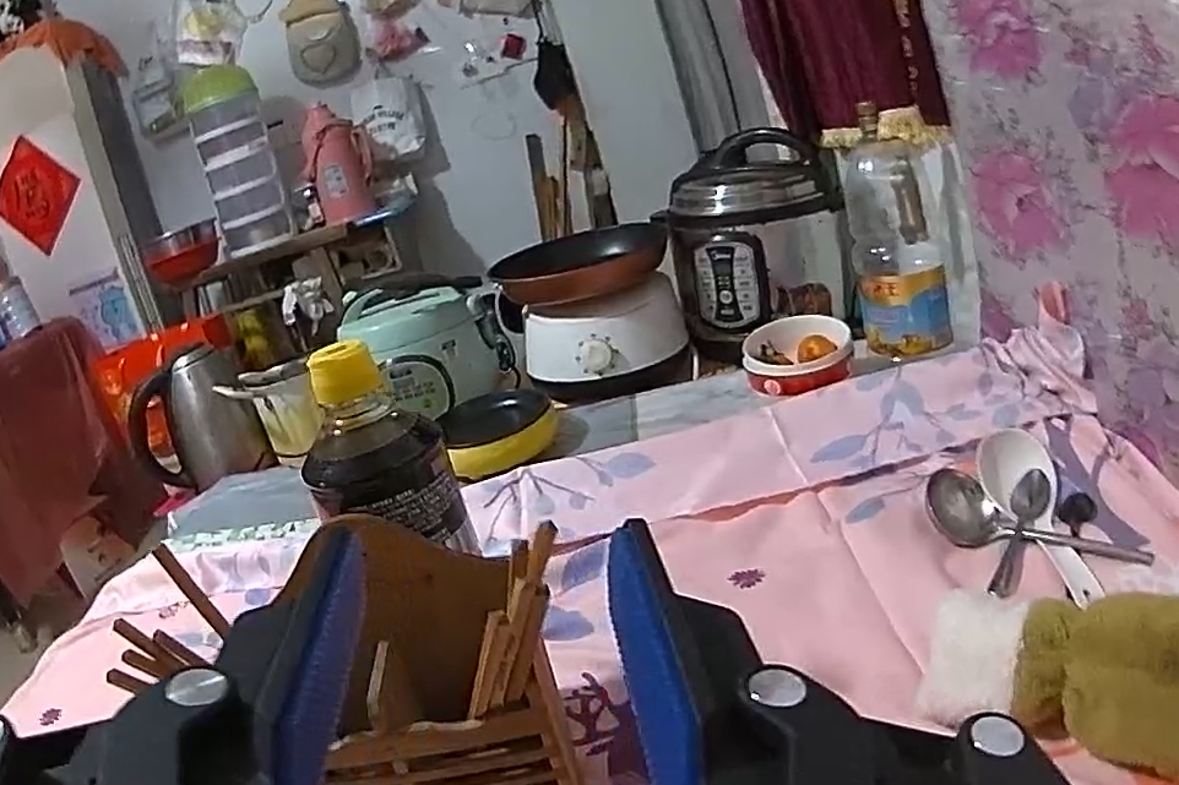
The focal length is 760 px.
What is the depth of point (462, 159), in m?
2.501
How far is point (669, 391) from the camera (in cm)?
87.9
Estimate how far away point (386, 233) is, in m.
2.252
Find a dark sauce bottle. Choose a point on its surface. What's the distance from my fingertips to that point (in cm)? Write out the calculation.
Where the fingertips would meet: pixel (491, 560), depth ≈ 12.9 cm
Dark sauce bottle: pixel (378, 461), depth ≈ 35.4 cm
Forward = object depth - fingertip depth = 35.4 - 12.9 = 22.5 cm
Right of the fingertips ≈ -5.2 cm
Down from the fingertips ≈ 1.5 cm
Straight-line distance = √(forward² + right² + down²) = √(22.5² + (-5.2)² + 1.5²) = 23.1 cm
